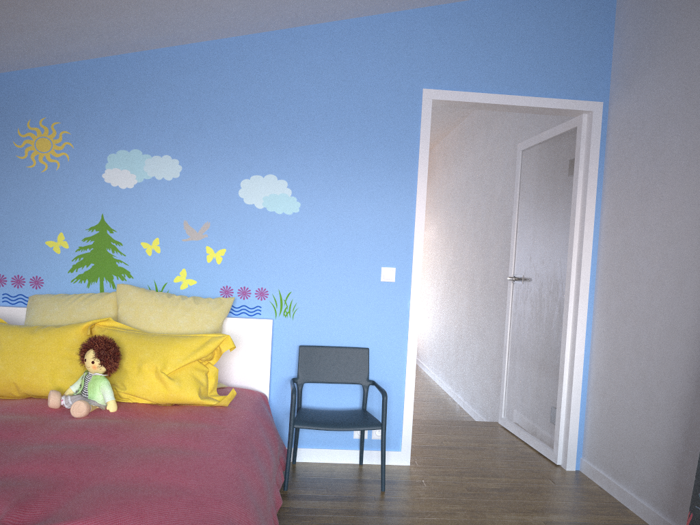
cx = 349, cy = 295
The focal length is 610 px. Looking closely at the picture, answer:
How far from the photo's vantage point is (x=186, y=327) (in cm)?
301

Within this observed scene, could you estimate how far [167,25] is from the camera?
9.83ft

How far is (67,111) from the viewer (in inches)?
128

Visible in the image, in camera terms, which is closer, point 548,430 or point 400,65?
point 400,65

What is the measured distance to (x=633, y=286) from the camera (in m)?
3.08

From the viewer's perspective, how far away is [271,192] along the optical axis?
335cm

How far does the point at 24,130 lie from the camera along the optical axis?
10.6ft

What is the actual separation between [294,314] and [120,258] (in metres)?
1.00

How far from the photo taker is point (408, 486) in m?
3.14

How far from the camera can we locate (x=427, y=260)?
854cm

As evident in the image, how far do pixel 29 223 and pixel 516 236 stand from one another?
3140mm

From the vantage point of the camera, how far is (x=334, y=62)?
10.9ft

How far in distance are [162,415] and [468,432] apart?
2409 mm

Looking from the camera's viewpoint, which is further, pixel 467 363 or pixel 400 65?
pixel 467 363

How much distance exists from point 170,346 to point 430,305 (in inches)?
228

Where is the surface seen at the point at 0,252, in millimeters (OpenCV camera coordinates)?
(-1890, -234, 3271)

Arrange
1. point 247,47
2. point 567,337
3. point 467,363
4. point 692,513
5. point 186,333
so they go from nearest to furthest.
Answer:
point 692,513 → point 186,333 → point 247,47 → point 567,337 → point 467,363

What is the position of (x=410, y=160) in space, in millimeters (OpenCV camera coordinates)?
(338, -758, 3386)

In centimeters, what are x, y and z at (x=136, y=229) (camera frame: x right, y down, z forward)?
(-117, -36, 331)

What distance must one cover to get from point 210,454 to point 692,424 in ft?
6.51

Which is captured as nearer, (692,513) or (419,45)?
(692,513)

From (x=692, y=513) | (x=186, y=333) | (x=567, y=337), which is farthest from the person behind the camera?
(x=567, y=337)

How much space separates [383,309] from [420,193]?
26.9 inches
